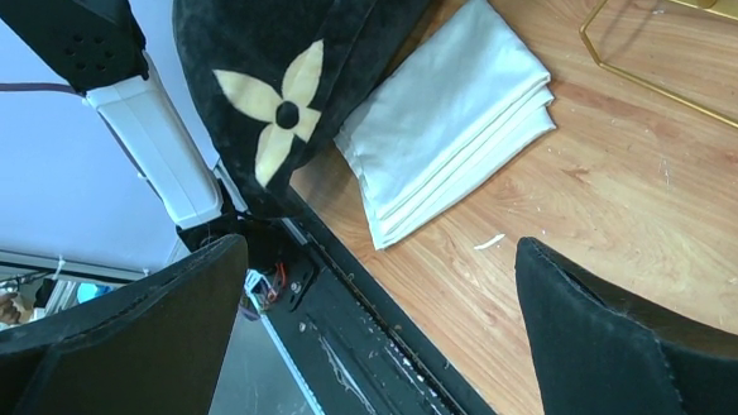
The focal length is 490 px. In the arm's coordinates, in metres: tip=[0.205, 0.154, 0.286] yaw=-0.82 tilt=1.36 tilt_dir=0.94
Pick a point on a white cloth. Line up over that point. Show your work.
White cloth: pixel (461, 105)
Spot straight below the gripper: (655, 335)
Gap right in the picture ≈ -0.136 m
Gap up in the picture ≈ 0.239 m
Picture right, in the arm's axes = (cos(yaw), sin(yaw)) = (cos(-0.82), sin(-0.82)) = (0.682, -0.731)
Picture up, in the arm's axes = (-sin(yaw), cos(yaw)) = (0.731, 0.682)
Move = gap right × picture right + gap up × picture up = -0.136 × (0.682, -0.731) + 0.239 × (0.731, 0.682) = (0.082, 0.262) m
New position = tip + move = (0.205, 0.154) + (0.082, 0.262) = (0.287, 0.416) m
Length of the move = √(0.082² + 0.262²) = 0.275 m
Lined up before the move (within 0.02 m)? 0.275 ≥ 0.02, so no
